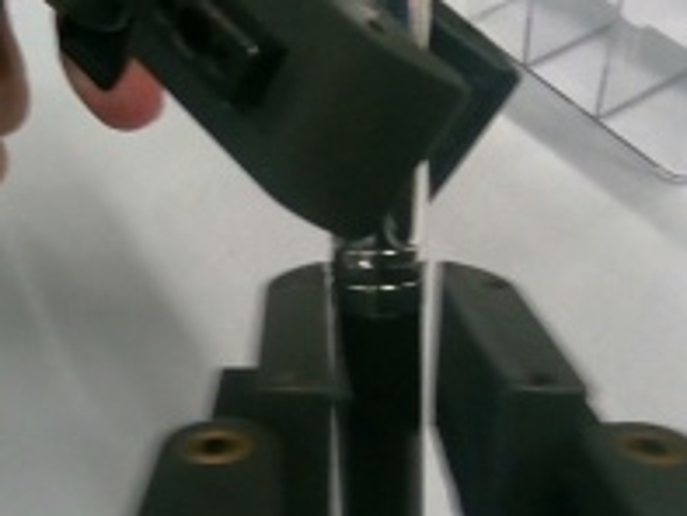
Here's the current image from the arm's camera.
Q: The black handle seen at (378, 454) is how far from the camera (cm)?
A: About 8.9 cm.
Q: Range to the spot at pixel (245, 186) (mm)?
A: About 293 mm.
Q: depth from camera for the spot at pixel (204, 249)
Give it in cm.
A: About 27.5 cm.
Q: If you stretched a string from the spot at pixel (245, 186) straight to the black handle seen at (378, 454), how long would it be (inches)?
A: About 8.4 in.
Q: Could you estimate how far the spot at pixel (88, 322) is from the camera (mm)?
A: About 258 mm.
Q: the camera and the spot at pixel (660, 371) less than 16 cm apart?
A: No.
